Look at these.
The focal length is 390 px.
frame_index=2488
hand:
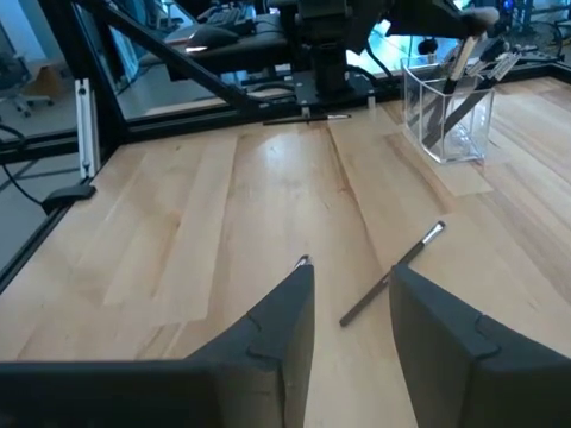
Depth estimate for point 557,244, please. 28.8 cm from the camera.
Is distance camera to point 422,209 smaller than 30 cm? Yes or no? No
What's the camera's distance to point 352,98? Close to 60.4 cm.
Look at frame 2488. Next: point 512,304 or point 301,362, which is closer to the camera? That would be point 301,362.
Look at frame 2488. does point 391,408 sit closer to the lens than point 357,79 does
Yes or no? Yes
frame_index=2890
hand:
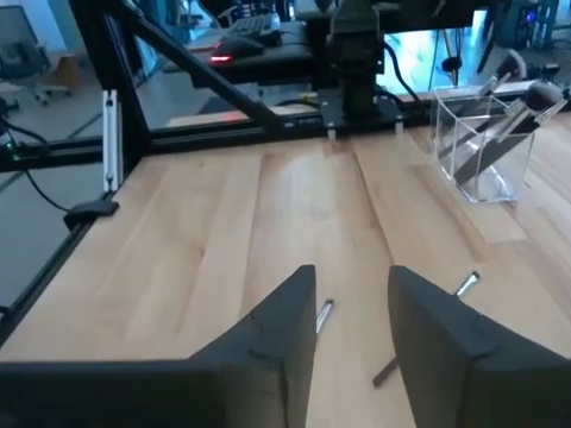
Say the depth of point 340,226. It's about 40.8 cm away.
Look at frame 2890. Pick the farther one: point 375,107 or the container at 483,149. Point 375,107 is further.
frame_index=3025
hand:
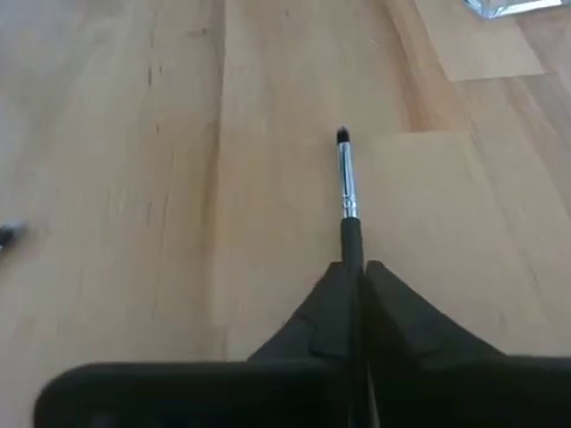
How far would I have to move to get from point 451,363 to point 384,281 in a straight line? Somewhere around 3.6 cm.
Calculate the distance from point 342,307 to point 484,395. Looks like 3.7 cm.
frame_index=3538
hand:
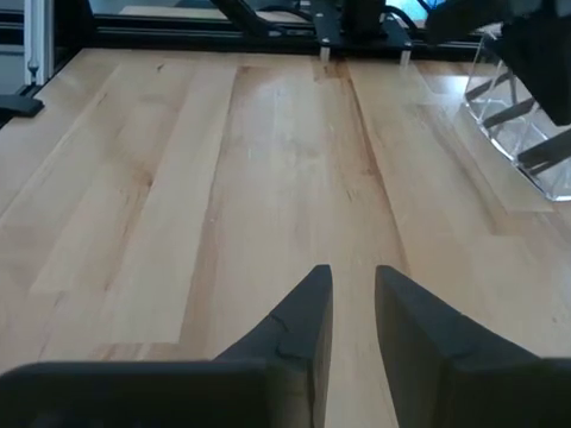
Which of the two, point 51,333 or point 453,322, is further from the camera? I think point 51,333.
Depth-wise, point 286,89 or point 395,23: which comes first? Looks like point 286,89.
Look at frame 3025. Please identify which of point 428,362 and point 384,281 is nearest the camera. Should be point 428,362.
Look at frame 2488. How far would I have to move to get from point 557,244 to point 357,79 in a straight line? Approximately 44.3 cm.
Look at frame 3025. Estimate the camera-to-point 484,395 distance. That's 4.2 cm.
